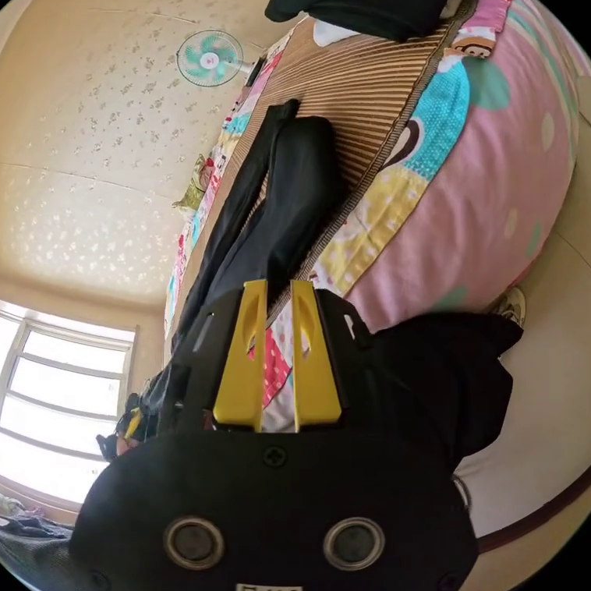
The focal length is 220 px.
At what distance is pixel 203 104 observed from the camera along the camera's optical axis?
4.213ft

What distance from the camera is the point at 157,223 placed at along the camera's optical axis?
6.026ft

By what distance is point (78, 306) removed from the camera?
6.107ft

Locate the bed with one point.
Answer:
[493,164]

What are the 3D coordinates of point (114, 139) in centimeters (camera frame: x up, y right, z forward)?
(136.3, -152.6, 114.2)

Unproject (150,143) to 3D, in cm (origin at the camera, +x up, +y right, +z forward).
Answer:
(132.8, -122.3, 133.1)

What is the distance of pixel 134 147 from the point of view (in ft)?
4.21

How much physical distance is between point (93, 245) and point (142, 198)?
0.83m

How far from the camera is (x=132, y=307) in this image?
2381mm

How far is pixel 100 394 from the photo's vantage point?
160.2cm

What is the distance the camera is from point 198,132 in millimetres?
1440

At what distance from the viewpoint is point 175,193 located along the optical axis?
5.654 ft
